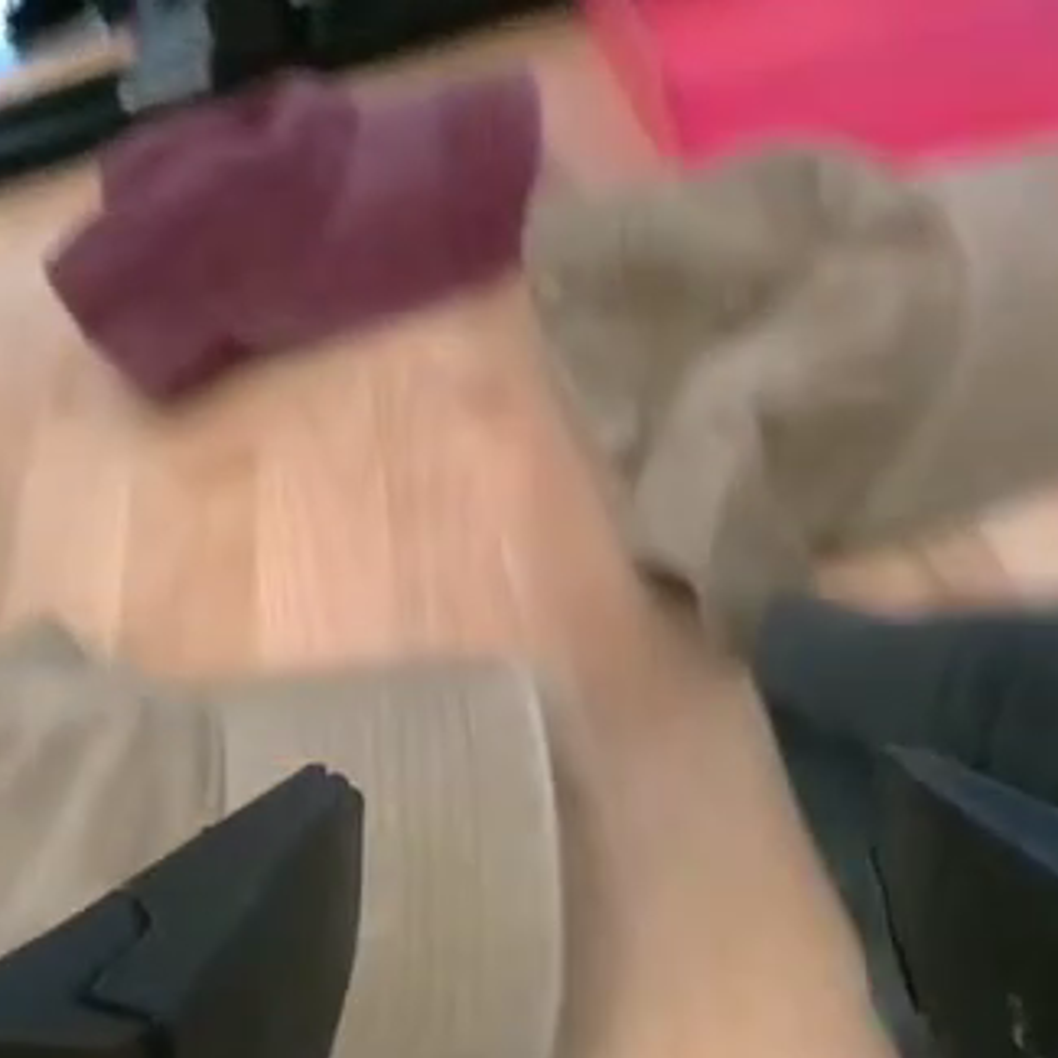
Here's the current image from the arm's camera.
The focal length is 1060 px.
1. Length of the maroon hat (longest side)? (in millimetres)
Roughly 198 mm.
2. Please tell me the depth of the maroon hat as seen from the camera. (in millimetres)
414 mm or so.
